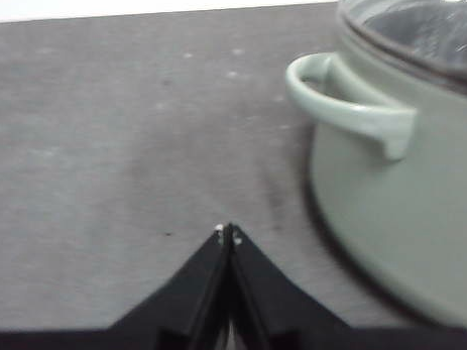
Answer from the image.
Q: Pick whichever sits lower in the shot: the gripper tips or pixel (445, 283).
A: pixel (445, 283)
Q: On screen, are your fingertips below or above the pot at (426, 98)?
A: below
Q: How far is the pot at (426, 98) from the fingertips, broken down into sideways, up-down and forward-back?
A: right 8.2 cm, up 2.5 cm, forward 7.0 cm
